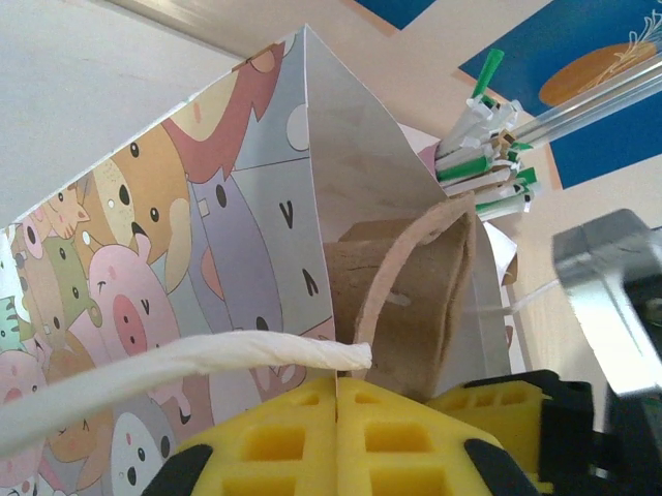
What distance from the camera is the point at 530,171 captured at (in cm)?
35.9

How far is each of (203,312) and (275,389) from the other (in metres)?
0.039

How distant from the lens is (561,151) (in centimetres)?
74.6

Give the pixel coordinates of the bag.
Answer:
(414, 300)

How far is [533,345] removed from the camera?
751 millimetres

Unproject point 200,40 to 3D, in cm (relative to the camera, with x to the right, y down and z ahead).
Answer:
(-15.7, -24.7, 48.2)

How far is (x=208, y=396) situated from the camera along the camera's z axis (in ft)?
0.427

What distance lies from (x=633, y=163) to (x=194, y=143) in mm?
761

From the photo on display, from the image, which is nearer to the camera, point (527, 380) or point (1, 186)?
point (527, 380)

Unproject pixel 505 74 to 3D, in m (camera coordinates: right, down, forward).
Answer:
(0.266, -0.264, 0.617)

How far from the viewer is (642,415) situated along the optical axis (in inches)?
5.01

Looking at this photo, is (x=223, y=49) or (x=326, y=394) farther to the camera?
(x=223, y=49)

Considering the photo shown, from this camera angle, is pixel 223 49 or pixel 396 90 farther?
pixel 396 90

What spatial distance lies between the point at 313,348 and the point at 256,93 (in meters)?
0.068

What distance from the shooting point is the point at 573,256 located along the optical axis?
0.099 meters

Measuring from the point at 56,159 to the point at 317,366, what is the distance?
0.347m

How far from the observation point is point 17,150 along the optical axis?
31.8 cm

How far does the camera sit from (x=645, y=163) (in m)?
0.645
